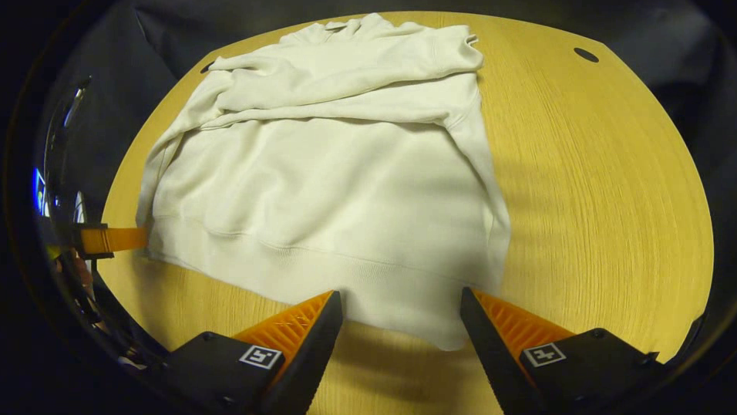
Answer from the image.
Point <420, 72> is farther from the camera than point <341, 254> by 0.046 meters.
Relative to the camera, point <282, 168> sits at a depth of 0.207 meters.
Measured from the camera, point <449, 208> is 0.179 meters away.
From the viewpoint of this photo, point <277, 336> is 0.099 meters away.
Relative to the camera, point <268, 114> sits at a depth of 0.245 meters.
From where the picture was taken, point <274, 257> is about 0.187 meters away.
